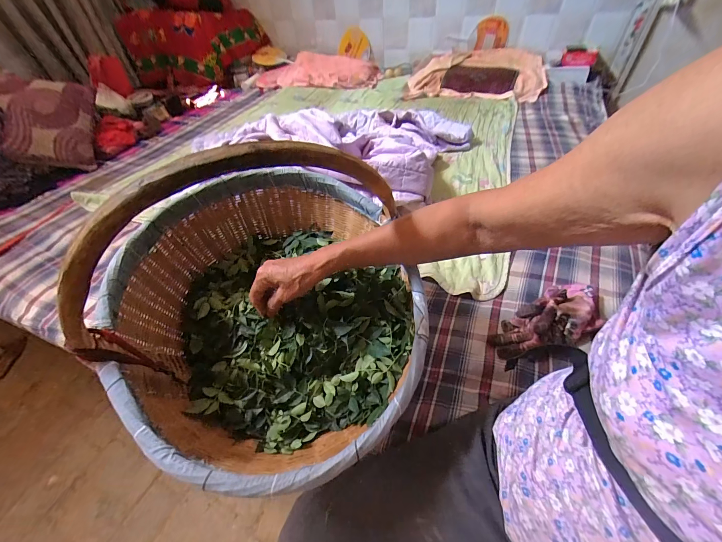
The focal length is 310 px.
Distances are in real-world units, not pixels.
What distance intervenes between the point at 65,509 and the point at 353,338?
1184mm

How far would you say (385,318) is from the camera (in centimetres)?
47.9

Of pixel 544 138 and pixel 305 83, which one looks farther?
pixel 305 83

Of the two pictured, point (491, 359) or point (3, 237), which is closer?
point (491, 359)

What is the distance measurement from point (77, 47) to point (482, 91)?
2011mm

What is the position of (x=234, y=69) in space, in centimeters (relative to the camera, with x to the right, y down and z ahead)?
(-68.6, -109.2, 167.8)

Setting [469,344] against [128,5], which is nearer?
[469,344]

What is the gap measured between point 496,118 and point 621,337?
130.2 centimetres

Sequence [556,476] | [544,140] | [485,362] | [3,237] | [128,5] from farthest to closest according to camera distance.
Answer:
[128,5], [544,140], [3,237], [485,362], [556,476]

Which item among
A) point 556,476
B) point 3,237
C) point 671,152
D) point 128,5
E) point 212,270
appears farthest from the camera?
point 128,5

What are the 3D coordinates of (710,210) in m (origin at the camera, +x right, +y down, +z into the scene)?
(0.185, -0.032, 0.164)

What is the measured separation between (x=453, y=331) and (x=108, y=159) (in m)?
1.455

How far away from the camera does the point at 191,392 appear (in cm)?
47.0

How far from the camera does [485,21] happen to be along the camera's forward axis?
1508 mm

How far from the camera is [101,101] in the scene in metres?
1.357

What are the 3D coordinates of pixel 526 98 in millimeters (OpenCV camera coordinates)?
(724, -755, 1356)

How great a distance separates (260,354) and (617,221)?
486 millimetres

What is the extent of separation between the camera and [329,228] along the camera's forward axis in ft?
2.088

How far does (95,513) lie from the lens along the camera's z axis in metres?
0.943

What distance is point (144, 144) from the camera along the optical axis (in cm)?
130.3

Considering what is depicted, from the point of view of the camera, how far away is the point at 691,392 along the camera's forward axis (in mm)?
188

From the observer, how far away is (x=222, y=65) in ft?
5.385

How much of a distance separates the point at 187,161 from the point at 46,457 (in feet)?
4.508
